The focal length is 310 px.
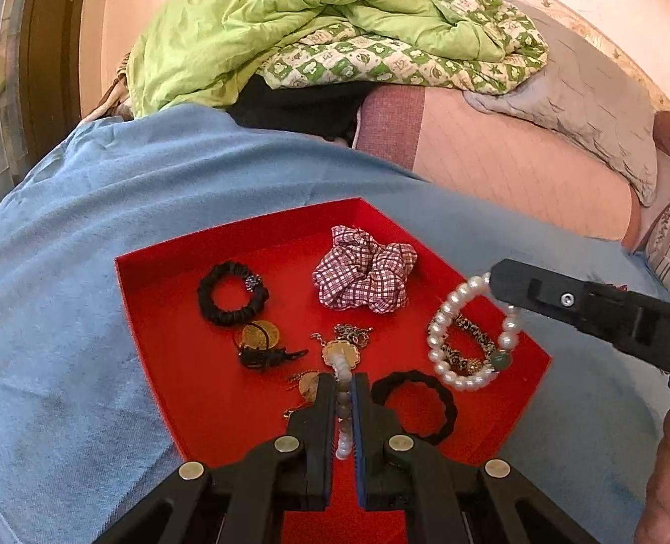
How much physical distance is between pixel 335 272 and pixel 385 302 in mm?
42

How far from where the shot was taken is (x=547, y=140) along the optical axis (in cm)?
49.5

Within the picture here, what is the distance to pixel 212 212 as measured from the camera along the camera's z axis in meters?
0.289

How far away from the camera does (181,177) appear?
0.325 meters

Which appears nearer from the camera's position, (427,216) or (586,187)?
(427,216)

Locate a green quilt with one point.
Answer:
[296, 32]

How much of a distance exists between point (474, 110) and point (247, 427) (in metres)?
0.602

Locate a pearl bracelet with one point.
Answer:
(467, 384)

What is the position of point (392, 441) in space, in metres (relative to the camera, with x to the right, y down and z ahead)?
(0.016, 0.047, 0.075)

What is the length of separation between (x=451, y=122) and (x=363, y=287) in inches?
17.29

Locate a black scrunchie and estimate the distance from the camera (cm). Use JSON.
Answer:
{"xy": [233, 293], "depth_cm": 22.0}

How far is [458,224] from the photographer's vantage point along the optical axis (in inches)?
15.64

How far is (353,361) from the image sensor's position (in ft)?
0.639

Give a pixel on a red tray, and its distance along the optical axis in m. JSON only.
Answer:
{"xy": [160, 288], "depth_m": 0.206}

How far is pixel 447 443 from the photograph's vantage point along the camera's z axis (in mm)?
162

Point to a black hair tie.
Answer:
(417, 409)

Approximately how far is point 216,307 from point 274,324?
0.042 metres

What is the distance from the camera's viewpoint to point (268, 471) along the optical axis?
6.4 centimetres

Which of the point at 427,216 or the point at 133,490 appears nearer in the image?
the point at 133,490

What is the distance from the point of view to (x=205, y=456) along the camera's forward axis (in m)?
0.130

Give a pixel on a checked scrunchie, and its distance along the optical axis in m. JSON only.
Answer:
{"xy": [366, 276], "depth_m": 0.223}

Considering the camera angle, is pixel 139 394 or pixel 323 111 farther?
pixel 323 111

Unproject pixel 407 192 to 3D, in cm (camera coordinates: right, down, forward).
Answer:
(10.7, -11.9, 44.3)
